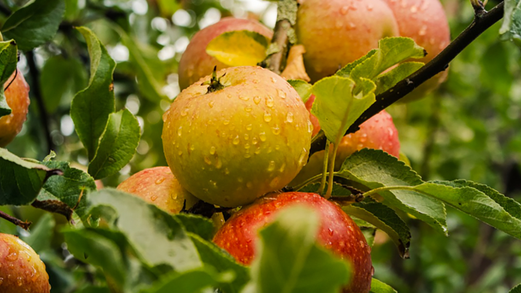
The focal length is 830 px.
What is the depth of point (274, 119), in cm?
40.6
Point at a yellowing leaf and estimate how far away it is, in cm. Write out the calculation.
Pixel: (238, 47)
Endpoints: (206, 49), (267, 47)
Span in pixels = √((267 - 206)² + (49 - 47)²) = 61 px
Real span ≈ 3.7 cm
Distance from the camera = focal length × real span / span in pixels = 830 × 3.7 / 61 = 50.3 cm
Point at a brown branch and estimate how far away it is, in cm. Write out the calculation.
Pixel: (424, 71)
Endpoints: (310, 154), (502, 10)
Span in pixels = √((502 - 310)² + (154 - 10)²) = 240 px
Real span ≈ 12.3 cm
Distance from the camera = focal length × real span / span in pixels = 830 × 12.3 / 240 = 42.5 cm
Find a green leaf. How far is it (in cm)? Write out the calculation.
Pixel: (94, 96)
Endpoints: (89, 158), (95, 35)
Span in pixels = √((95 - 89)² + (158 - 35)²) = 123 px
Real span ≈ 6.8 cm
Distance from the camera = focal length × real span / span in pixels = 830 × 6.8 / 123 = 45.9 cm
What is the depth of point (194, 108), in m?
0.410
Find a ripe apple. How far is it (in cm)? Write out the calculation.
Pixel: (236, 135)
Endpoints: (168, 162), (305, 108)
Span in pixels = √((305 - 168)² + (162 - 108)²) = 147 px
Real span ≈ 7.2 cm
Distance from the camera = focal length × real span / span in pixels = 830 × 7.2 / 147 = 40.7 cm
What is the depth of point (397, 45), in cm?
41.0
